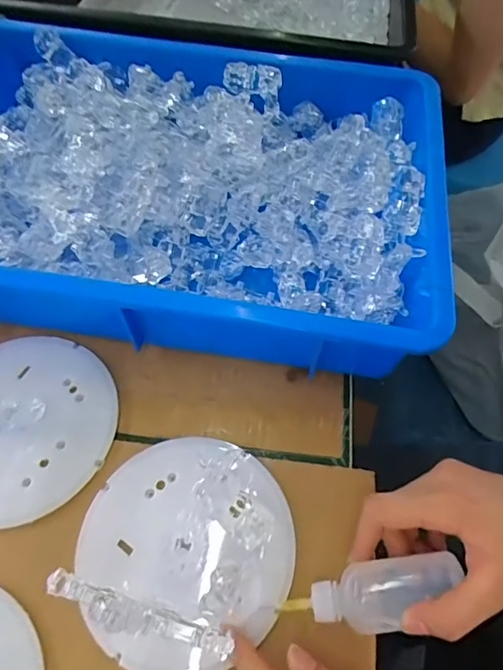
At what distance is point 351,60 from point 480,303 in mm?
597

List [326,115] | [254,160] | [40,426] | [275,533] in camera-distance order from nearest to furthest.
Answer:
[275,533] < [40,426] < [254,160] < [326,115]

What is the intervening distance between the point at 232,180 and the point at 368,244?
126mm

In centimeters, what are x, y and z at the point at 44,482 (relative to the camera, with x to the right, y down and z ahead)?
(-13.5, 9.6, 33.3)

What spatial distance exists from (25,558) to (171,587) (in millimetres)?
96

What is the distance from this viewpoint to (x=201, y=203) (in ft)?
1.334

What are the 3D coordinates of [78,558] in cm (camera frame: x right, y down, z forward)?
(-10.4, 13.5, 31.1)

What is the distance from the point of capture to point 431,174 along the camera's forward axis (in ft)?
1.153

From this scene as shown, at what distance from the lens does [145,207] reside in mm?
382

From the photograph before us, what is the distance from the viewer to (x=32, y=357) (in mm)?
372

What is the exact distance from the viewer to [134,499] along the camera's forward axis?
328 millimetres

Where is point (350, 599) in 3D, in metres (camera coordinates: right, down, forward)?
(0.057, 0.151, 0.289)

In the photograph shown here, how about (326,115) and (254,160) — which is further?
(326,115)

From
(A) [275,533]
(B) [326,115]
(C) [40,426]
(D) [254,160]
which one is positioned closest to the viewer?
(A) [275,533]

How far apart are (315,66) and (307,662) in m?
0.435

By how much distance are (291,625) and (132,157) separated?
35.1 centimetres

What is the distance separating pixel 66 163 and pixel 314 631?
37.6 cm

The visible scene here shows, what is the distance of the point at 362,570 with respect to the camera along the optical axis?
0.294 meters

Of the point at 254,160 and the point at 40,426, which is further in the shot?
the point at 254,160

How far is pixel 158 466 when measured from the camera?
13.24 inches

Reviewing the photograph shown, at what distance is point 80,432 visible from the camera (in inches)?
13.67

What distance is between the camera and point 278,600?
0.298 metres
